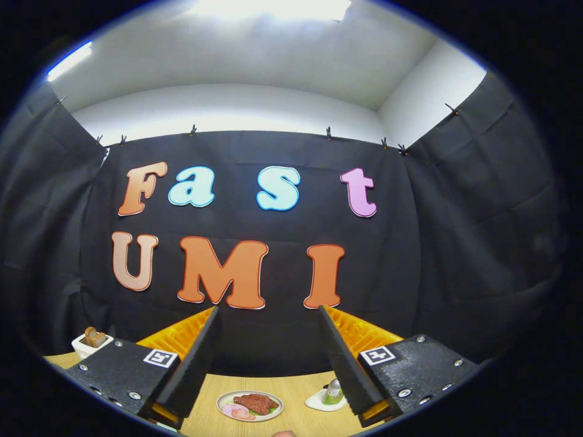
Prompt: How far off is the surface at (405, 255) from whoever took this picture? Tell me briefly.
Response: Close to 31.6 inches.

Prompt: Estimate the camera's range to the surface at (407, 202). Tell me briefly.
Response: Somewhere near 34.5 inches.

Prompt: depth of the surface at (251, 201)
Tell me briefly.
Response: 31.5 inches, roughly.

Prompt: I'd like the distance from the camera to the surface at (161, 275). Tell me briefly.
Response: Estimated at 25.8 inches.

